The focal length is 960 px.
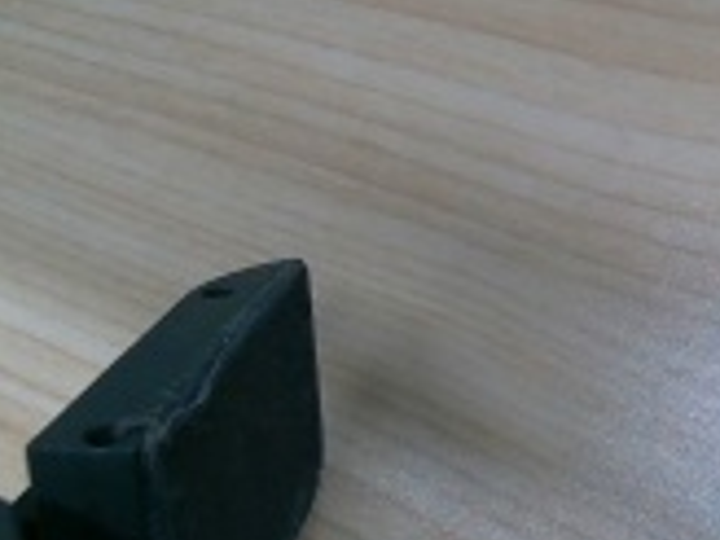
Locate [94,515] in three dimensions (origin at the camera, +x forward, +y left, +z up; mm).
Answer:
(66, 17, -16)

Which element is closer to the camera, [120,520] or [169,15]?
[120,520]

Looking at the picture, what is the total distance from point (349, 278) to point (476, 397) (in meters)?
0.022

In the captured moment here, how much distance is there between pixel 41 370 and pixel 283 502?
4.5cm

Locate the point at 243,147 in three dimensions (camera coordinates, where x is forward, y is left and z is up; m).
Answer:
(0.130, 0.014, 0.016)

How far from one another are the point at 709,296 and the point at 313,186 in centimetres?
5.1

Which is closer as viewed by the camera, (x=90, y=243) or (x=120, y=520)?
(x=120, y=520)

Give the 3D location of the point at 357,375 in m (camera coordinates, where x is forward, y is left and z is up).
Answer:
(0.111, 0.000, -0.012)

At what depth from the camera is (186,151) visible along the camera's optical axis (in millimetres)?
131

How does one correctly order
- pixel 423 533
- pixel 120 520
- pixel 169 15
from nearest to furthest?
pixel 120 520 → pixel 423 533 → pixel 169 15

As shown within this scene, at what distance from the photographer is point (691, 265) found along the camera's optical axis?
0.358 feet

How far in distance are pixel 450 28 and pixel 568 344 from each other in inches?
2.02

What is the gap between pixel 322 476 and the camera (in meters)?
0.106

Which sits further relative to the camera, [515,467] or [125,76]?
[125,76]

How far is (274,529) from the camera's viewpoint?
3.24 inches

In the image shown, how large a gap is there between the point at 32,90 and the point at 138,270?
0.034m

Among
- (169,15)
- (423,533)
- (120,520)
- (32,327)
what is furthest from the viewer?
(169,15)

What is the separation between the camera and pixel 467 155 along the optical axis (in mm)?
123

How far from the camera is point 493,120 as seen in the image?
12.5 cm

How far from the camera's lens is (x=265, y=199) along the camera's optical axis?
125 millimetres

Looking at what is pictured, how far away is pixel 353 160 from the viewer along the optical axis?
0.412 feet

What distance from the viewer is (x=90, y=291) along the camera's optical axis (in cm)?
12.3

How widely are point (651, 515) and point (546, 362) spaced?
0.069 feet
